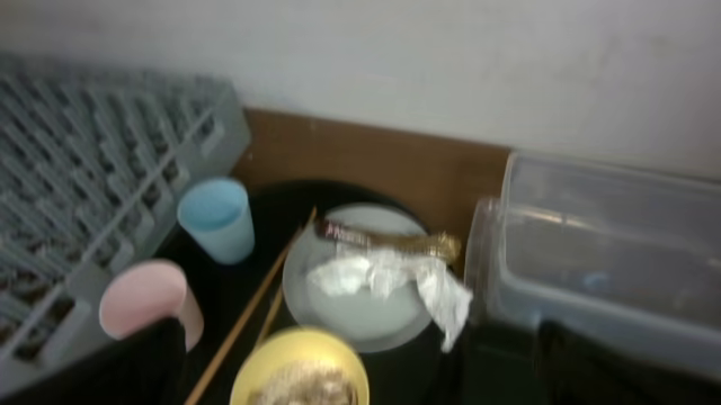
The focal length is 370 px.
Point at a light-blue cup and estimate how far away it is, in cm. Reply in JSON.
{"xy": [214, 209], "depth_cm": 44.2}
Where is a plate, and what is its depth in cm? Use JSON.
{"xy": [376, 322], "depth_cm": 40.6}
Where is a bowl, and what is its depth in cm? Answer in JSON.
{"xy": [301, 343], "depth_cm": 35.9}
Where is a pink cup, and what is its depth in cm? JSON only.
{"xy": [149, 296], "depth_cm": 36.1}
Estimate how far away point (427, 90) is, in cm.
56.0
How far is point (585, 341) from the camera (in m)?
0.076
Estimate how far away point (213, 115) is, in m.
0.516
